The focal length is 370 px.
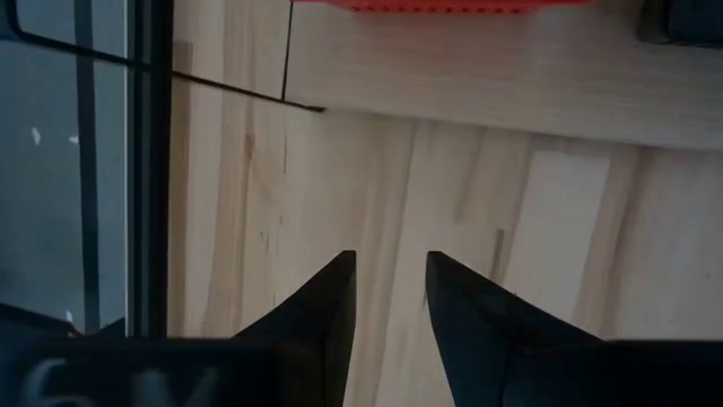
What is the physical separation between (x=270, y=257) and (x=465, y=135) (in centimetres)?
16.0

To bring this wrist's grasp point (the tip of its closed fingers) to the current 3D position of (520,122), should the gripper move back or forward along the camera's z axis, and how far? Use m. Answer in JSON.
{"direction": "forward", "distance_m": 0.068}

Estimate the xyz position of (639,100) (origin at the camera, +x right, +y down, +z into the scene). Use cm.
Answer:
(12.5, -4.9, 16.4)

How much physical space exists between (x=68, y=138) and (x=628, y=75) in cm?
165.2

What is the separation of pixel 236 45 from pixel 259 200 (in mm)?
107

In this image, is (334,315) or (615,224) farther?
(615,224)

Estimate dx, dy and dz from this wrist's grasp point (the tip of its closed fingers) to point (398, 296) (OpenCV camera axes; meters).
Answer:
(0.013, 0.042, 0.140)

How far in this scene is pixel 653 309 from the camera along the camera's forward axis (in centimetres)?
21.4

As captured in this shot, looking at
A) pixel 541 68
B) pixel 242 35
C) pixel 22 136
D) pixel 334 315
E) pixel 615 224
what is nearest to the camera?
pixel 334 315

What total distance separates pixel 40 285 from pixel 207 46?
1.729 meters

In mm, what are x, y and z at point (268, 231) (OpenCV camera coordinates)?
(-69, 17, 265)

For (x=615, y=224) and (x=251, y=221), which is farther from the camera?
(x=251, y=221)

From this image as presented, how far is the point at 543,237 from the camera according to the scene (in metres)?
0.221

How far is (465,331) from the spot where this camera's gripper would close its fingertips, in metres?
0.035

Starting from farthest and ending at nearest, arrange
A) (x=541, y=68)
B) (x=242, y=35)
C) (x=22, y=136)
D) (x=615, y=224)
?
(x=22, y=136) → (x=242, y=35) → (x=615, y=224) → (x=541, y=68)

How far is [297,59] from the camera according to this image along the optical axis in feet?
0.646

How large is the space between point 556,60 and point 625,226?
4.28 inches

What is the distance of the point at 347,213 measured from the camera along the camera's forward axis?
0.249 meters

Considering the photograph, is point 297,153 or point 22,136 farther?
point 22,136

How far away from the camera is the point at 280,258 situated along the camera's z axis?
10.49 inches

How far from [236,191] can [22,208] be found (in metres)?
1.671

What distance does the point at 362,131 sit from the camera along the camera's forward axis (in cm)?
23.8

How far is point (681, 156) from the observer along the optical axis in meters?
0.199

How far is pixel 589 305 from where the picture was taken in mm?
222

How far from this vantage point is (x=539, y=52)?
17.1 centimetres

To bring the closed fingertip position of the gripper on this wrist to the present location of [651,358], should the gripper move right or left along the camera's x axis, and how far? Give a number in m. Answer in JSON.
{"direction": "right", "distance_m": 0.018}

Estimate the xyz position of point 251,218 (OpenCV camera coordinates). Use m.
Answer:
(-0.082, 0.008, 0.267)
